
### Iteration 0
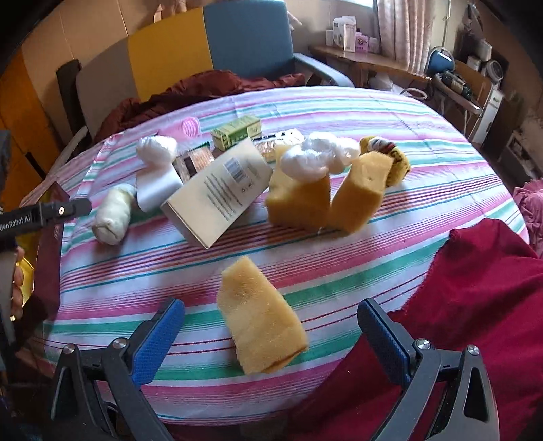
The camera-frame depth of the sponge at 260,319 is 0.11 m.

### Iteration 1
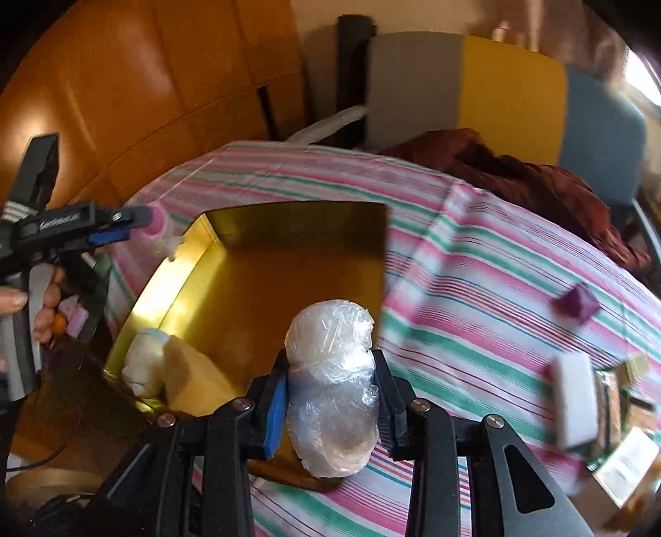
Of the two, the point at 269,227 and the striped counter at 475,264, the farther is the point at 269,227.
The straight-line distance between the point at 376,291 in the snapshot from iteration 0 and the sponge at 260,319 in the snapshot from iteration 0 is 0.11 m.
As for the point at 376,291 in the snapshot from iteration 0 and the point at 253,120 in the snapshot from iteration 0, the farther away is the point at 253,120 in the snapshot from iteration 0.
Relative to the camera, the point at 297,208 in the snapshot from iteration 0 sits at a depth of 0.17 m.
